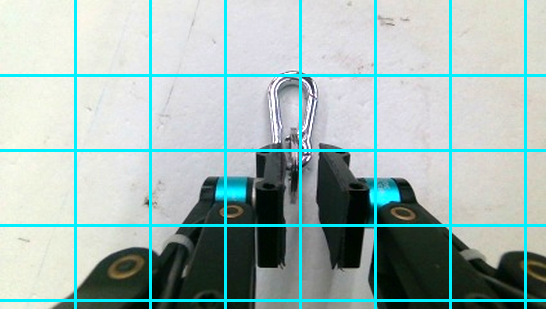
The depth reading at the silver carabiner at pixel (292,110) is 13 cm.
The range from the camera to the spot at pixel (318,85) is 14 cm.
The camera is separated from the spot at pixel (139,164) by 13 cm.
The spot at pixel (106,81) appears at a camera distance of 14 cm.
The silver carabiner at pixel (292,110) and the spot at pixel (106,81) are 10 cm apart.
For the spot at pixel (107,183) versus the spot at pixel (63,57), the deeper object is the spot at pixel (63,57).
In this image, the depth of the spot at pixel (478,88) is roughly 13 cm.
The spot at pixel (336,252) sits 8 cm from the camera.
